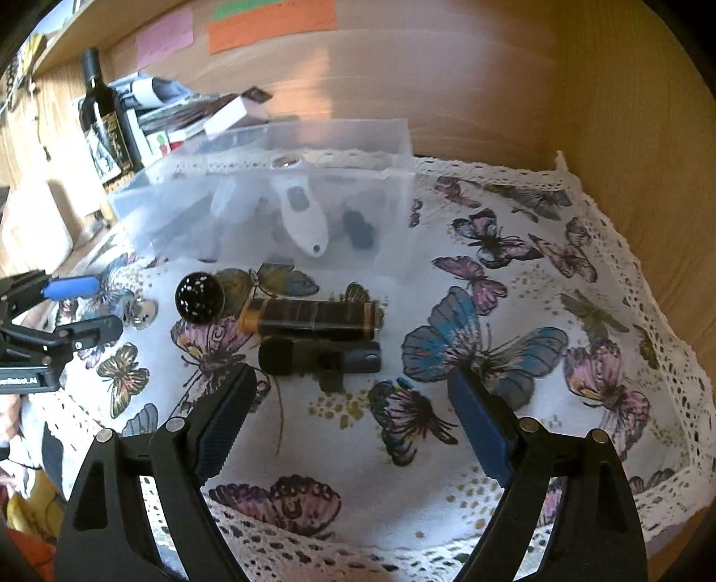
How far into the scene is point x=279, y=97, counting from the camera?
322mm.
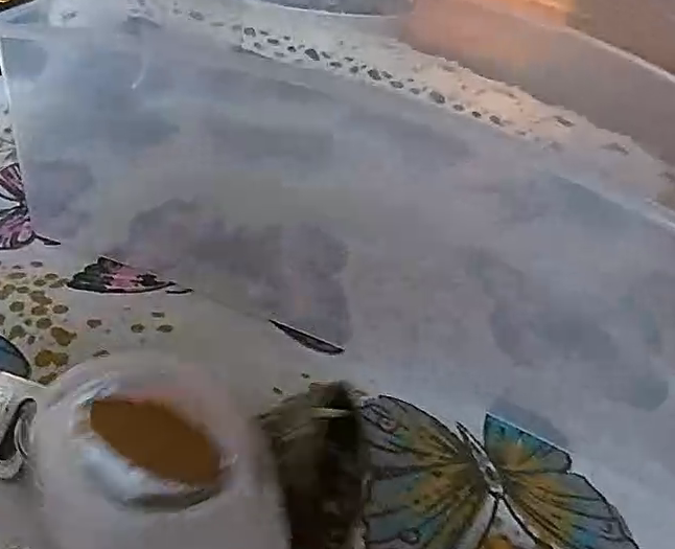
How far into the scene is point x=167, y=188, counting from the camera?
160mm.
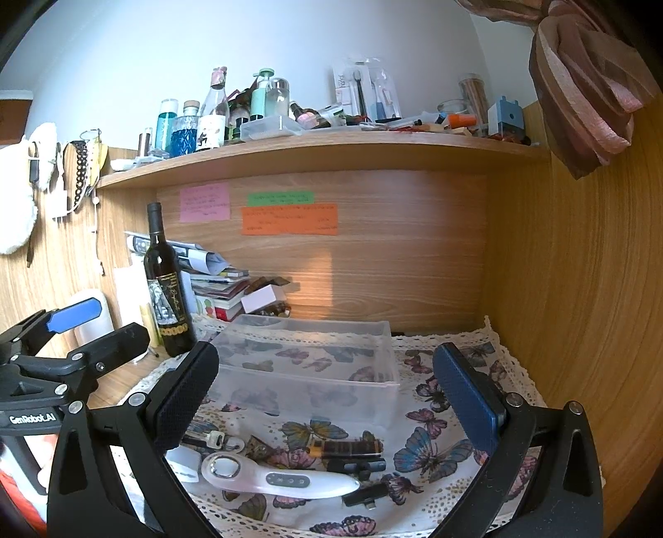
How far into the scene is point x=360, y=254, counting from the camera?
500mm.
